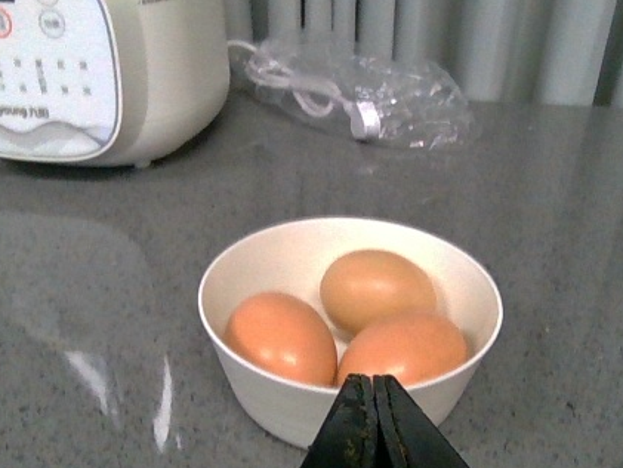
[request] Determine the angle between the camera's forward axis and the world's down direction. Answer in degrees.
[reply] 61 degrees
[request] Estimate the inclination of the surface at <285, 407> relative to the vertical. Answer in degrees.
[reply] 15 degrees
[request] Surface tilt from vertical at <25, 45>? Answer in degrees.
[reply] 0 degrees
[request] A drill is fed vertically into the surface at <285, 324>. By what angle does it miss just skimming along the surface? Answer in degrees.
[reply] 83 degrees
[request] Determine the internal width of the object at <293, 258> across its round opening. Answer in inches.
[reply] 4.4 inches
